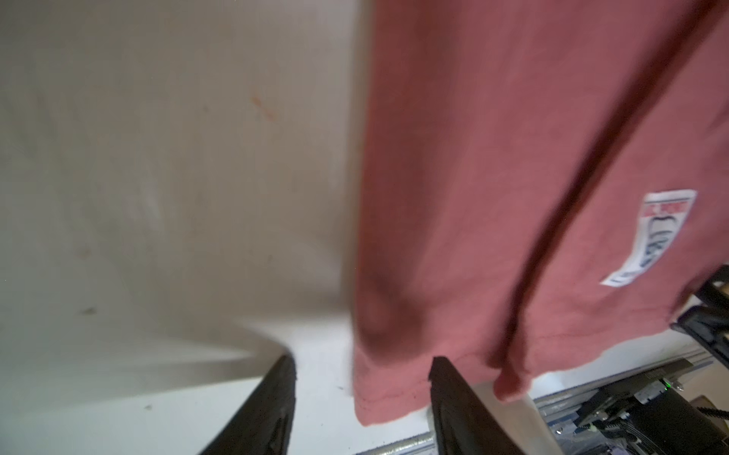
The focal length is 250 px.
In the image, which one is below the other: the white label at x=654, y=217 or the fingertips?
The fingertips.
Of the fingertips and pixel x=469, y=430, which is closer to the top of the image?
The fingertips.
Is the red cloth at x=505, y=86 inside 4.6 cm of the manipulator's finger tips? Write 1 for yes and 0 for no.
0
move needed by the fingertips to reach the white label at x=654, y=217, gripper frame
Right by 11.5 cm, up by 4.6 cm, forward by 2.8 cm.
